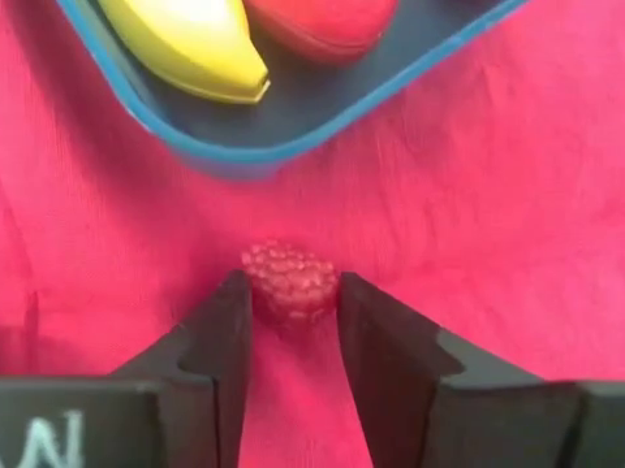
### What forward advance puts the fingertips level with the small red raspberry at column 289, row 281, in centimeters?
0.6 centimeters

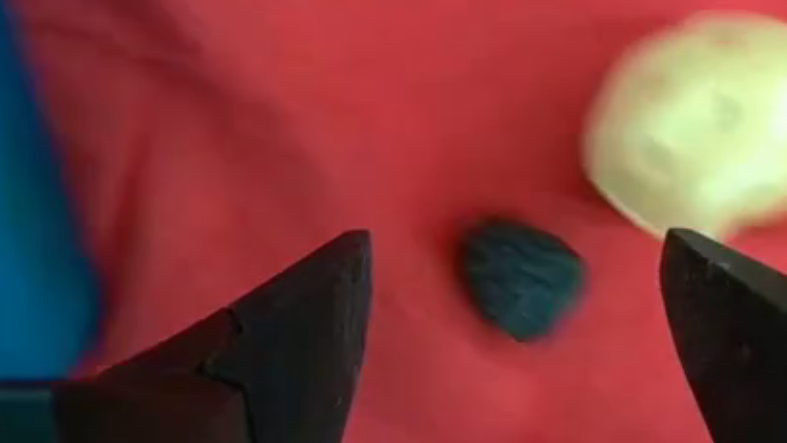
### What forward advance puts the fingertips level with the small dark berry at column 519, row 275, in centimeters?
2.5 centimeters

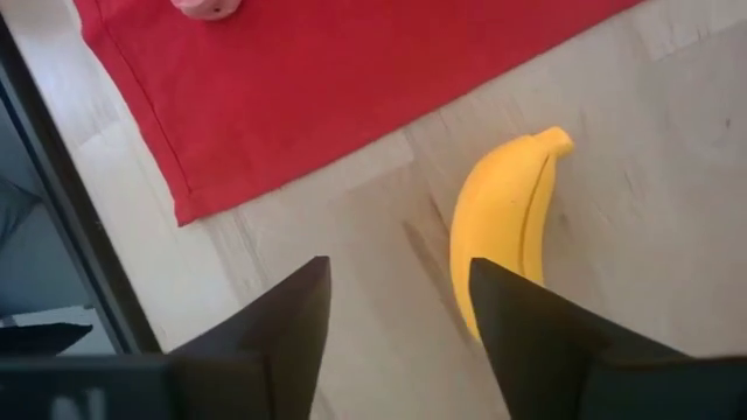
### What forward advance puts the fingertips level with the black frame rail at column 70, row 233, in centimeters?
11.7 centimeters

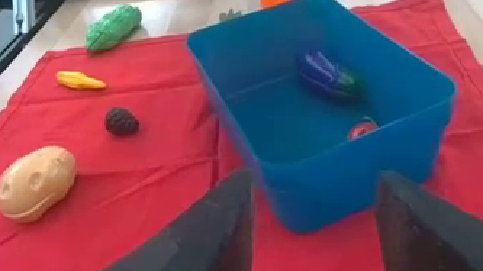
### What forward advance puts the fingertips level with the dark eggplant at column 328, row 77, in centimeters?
28.5 centimeters

